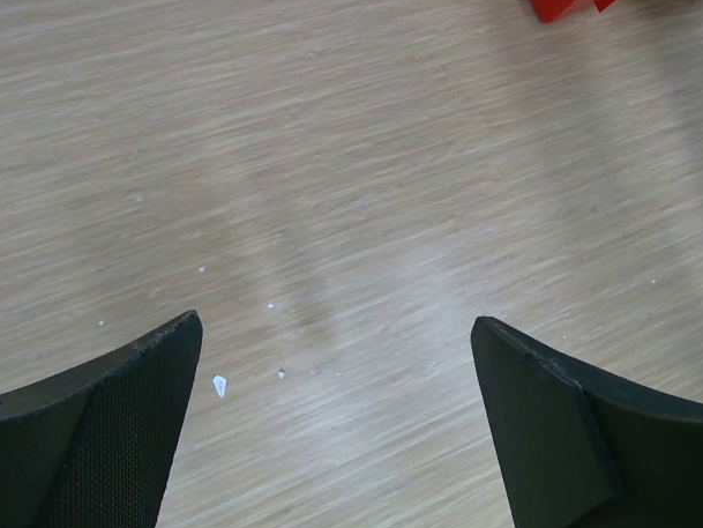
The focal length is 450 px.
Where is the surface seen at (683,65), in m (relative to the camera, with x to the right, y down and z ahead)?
(0.341, -0.203, 0.462)

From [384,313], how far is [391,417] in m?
0.09

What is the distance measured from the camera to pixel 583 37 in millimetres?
440

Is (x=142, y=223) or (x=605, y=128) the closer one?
(x=142, y=223)

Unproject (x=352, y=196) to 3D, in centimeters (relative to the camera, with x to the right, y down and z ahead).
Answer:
(0.1, -5.6, 37.8)

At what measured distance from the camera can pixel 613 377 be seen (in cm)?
9.2

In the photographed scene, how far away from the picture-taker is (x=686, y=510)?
63 millimetres

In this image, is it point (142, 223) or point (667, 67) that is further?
point (667, 67)

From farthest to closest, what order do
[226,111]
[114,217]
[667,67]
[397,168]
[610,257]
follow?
1. [667,67]
2. [610,257]
3. [397,168]
4. [226,111]
5. [114,217]

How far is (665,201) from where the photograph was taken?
442 mm

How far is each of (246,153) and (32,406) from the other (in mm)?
312

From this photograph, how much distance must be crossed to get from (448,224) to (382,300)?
89 mm

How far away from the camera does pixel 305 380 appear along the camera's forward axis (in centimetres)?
35.7

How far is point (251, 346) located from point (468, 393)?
186 mm

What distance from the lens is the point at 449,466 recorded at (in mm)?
375

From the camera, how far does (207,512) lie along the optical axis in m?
0.33

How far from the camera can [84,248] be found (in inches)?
13.12

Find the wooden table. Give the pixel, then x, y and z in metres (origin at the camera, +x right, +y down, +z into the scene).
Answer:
[328, 138], at (-0.019, -0.105, 0.379)
